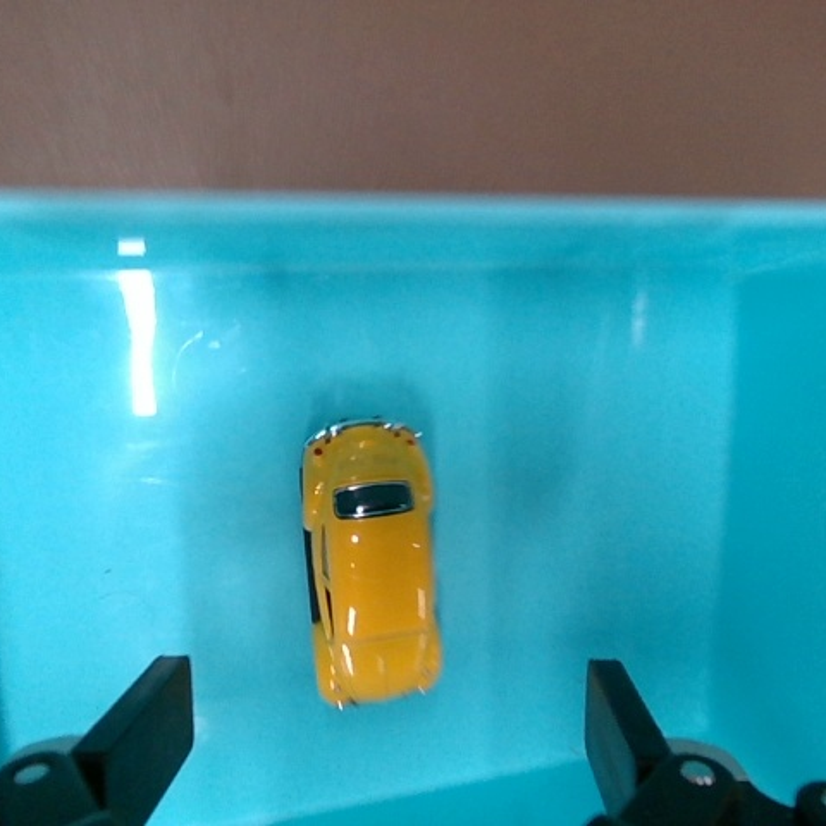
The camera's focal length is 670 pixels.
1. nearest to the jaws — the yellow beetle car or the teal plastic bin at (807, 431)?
the yellow beetle car
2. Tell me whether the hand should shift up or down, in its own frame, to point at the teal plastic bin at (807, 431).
up
